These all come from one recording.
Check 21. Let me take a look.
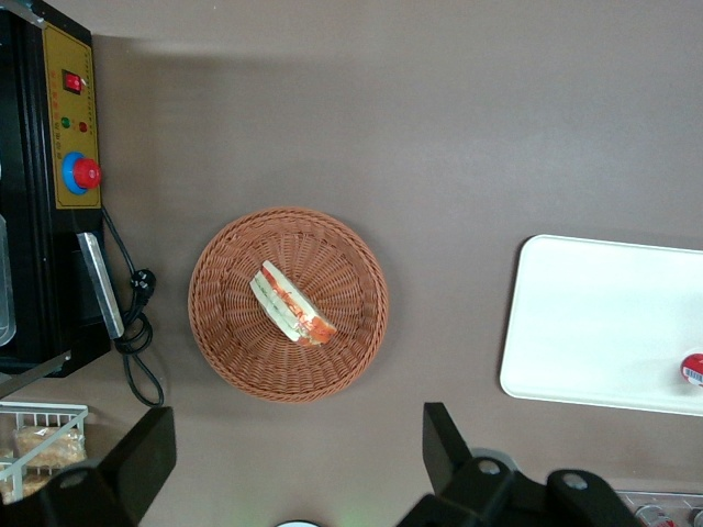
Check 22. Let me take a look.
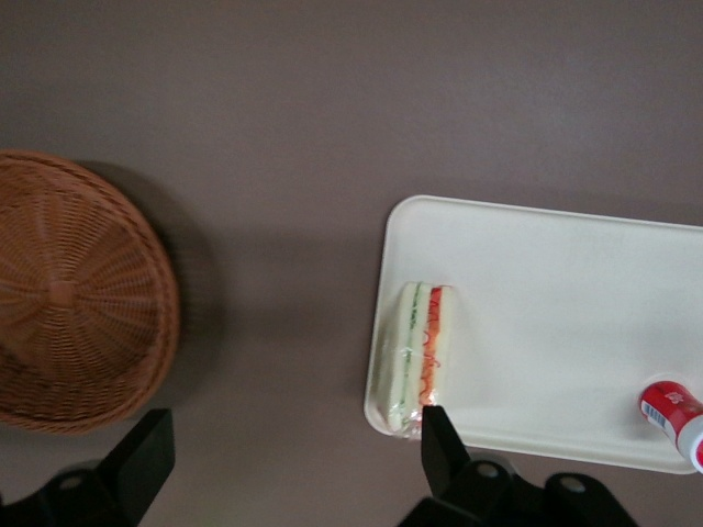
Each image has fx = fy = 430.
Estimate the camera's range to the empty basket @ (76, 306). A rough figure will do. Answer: About 46 cm
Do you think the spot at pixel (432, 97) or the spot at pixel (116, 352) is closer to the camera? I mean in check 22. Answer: The spot at pixel (432, 97)
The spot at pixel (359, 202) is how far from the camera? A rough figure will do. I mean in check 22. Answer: About 43 cm
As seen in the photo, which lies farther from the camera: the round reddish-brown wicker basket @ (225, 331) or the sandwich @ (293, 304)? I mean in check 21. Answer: The round reddish-brown wicker basket
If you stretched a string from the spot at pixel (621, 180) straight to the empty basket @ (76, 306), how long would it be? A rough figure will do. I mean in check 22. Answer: About 58 cm
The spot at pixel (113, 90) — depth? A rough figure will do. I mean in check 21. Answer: About 63 cm
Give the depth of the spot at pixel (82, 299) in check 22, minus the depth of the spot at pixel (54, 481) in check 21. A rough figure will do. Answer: 36 cm
